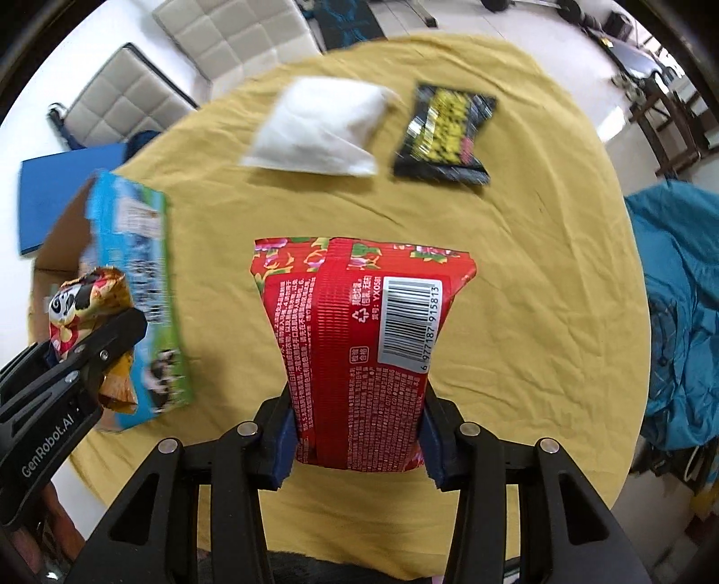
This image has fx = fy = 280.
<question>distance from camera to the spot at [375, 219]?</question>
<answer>It's 24.3 cm away.</answer>
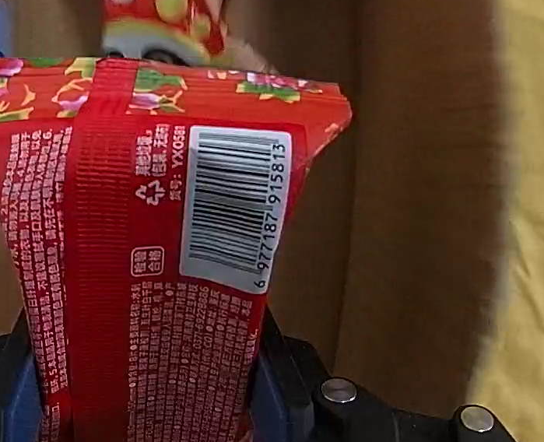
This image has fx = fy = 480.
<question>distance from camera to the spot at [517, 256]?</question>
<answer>It's 9.1 cm away.</answer>
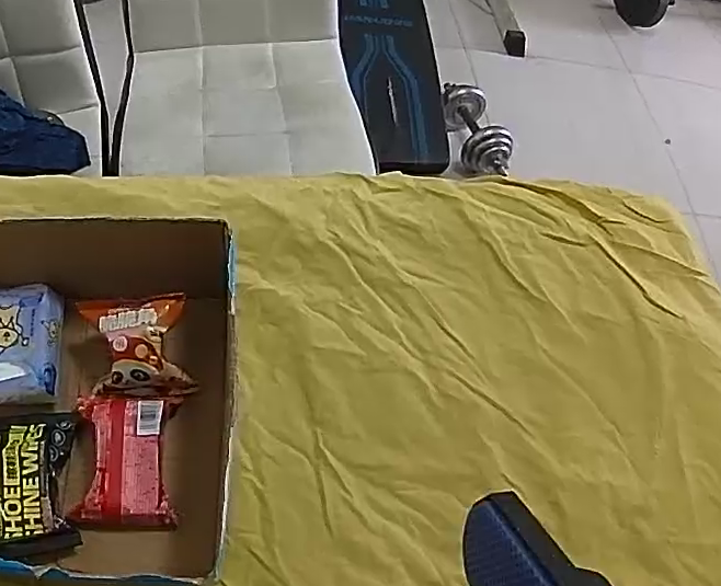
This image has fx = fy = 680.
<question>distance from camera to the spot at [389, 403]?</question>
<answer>It's 55.3 cm away.</answer>
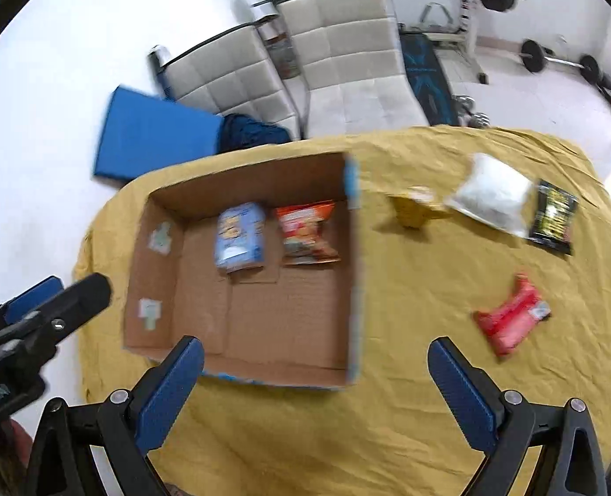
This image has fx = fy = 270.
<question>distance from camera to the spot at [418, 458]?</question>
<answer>It's 25.1 cm away.</answer>
